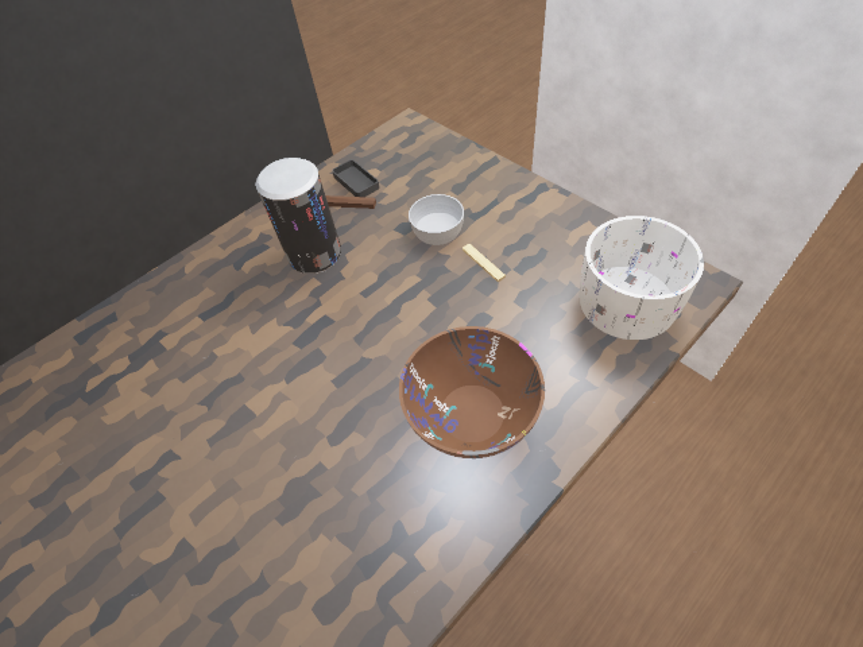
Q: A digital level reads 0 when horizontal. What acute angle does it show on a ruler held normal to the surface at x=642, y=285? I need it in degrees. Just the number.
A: 90
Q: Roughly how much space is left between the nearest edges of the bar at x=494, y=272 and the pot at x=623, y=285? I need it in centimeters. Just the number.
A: 8.3
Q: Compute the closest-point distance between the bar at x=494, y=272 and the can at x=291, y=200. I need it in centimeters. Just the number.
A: 14.7
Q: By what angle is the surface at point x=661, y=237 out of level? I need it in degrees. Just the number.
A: 89
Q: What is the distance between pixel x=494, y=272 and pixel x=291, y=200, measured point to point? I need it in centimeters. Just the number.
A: 23.4
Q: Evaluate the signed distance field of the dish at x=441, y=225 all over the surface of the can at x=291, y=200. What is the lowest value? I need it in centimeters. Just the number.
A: 8.8
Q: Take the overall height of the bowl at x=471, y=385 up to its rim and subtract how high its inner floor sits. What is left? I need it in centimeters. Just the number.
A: 5.3
